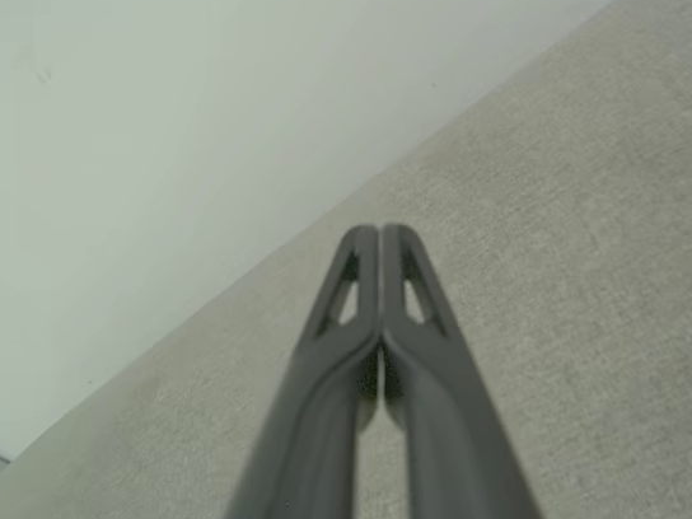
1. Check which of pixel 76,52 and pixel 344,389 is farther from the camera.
Pixel 76,52 is more distant.
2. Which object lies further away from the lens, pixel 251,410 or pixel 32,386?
Probably pixel 32,386.
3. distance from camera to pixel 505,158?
Approximately 359 mm.
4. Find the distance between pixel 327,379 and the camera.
Roughly 75 mm from the viewpoint.
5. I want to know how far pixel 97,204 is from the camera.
Looks like 780 mm.
